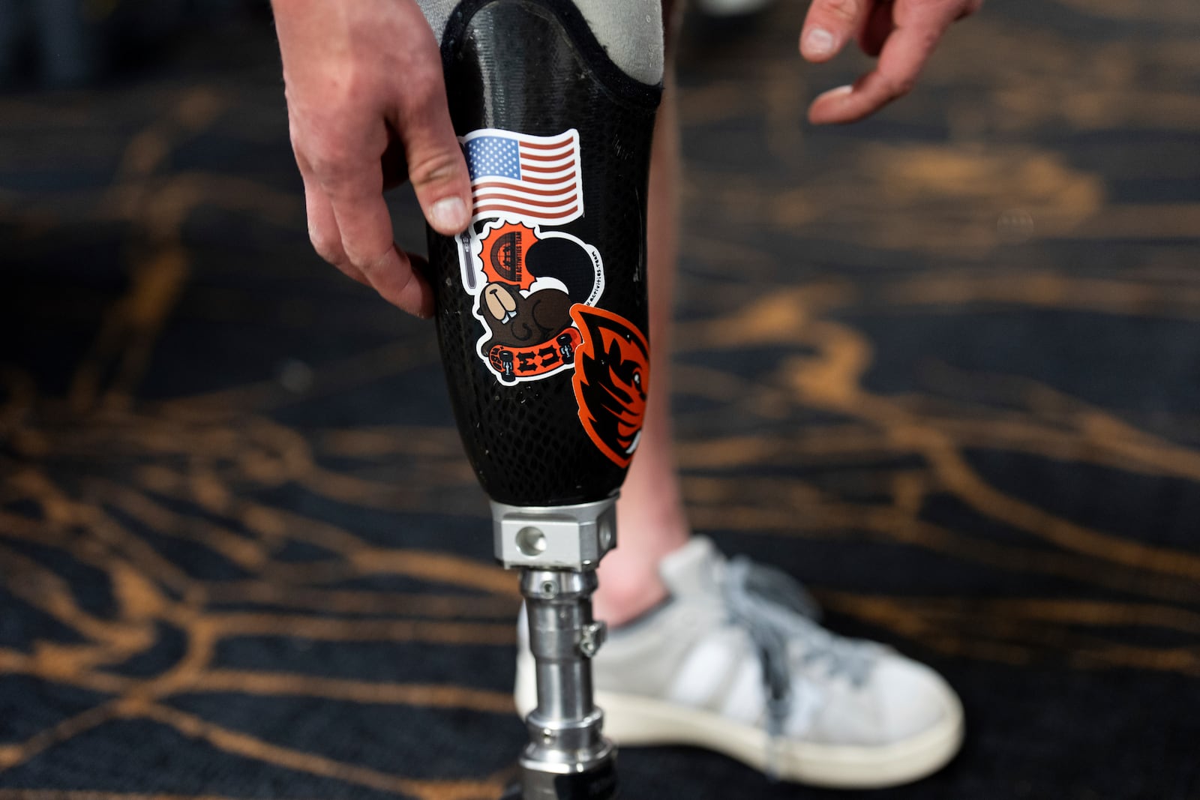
How much distance separates the camera from the metal adapter clamp at (555, 535)?
Answer:
83.1 cm
check: width of the beaver logo sticker at (526, 251) < 13 cm? Reply YES or NO.
Answer:
YES
Distance of the beaver logo sticker at (526, 251) relative to the sneaker sole at (790, 756)?
Answer:
37.5 cm
Before I pick it up, is the white sneaker at (763, 680) wider than 15 cm? Reply YES or NO.
Answer:
NO
Which would measure longer end to end, the metal adapter clamp at (555, 535) or the beaver logo sticker at (526, 251)?
Answer:
the beaver logo sticker
Which has the lower depth value, the beaver logo sticker at (526, 251) or the sneaker sole at (790, 756)?
Answer:
the beaver logo sticker
Compute the norm of the vector from the white sneaker at (763, 680) to the metal adapter clamp at (555, 535).
Answer:
25.7 cm
